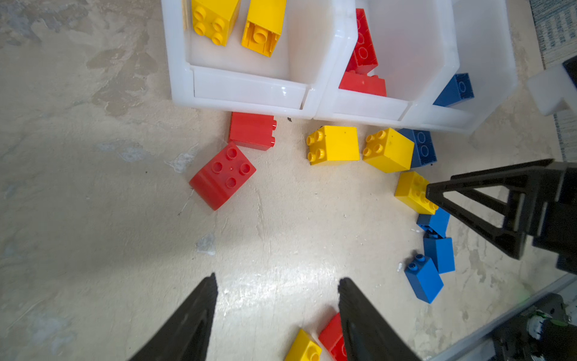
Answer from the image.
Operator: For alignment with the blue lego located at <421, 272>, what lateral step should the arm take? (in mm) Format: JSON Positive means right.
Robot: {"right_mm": 162}
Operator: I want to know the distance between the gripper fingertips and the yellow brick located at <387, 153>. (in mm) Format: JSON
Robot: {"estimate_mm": 177}
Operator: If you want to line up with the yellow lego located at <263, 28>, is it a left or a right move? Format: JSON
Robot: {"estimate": "left"}
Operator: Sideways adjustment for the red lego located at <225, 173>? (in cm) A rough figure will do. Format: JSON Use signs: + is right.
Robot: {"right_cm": -5}
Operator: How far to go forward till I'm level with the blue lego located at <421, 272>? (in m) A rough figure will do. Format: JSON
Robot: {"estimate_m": 0.10}
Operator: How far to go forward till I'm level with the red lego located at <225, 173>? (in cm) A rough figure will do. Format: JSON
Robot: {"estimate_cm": 9}
